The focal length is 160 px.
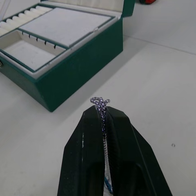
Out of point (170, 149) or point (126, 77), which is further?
point (126, 77)

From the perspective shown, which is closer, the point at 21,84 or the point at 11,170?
the point at 11,170

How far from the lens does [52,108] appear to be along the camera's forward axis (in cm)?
20.7

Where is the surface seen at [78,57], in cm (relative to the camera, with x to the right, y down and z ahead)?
(-2.5, -5.2, 20.4)

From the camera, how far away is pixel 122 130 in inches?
2.80

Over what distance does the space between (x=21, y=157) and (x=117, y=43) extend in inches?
8.39

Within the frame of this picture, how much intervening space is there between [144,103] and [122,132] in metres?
0.135

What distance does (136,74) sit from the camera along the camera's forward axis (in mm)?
232

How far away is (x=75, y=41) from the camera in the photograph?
0.204 meters

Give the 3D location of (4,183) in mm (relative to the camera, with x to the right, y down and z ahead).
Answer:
(-96, 88, 158)

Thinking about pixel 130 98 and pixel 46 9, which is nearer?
pixel 130 98

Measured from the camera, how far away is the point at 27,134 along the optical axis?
19.0cm

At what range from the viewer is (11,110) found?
21.6cm

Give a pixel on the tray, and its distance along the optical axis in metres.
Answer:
[46,34], 0.250 metres

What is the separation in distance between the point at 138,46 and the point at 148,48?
1.7 centimetres

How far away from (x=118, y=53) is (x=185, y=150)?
0.582 feet

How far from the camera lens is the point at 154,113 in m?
0.186

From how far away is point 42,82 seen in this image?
0.180 metres
